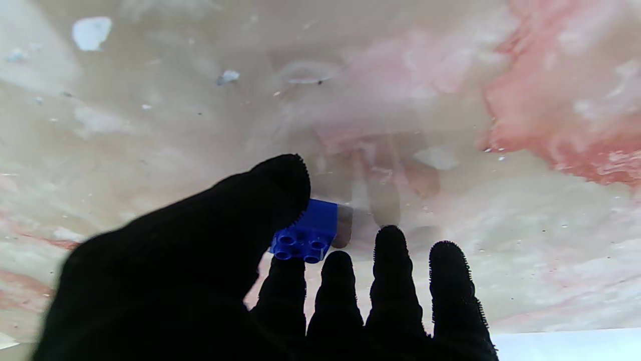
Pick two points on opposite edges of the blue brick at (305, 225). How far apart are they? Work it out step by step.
Physical size ≈ 3.5 cm
Opposite edges: (299, 258), (312, 198)
Apparent size = √((312 − 299)² + (258 − 198)²) = 61 px
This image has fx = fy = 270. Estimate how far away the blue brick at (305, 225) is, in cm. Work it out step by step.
Depth = focal length × physical size / apparent size = 270 × 3.5 / 61 = 15.5 cm
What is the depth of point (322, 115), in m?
0.12
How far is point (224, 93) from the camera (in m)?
0.11
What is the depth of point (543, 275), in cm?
22.1
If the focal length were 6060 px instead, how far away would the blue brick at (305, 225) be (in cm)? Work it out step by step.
Depth = focal length × physical size / apparent size = 6060 × 3.5 / 61 = 347.7 cm
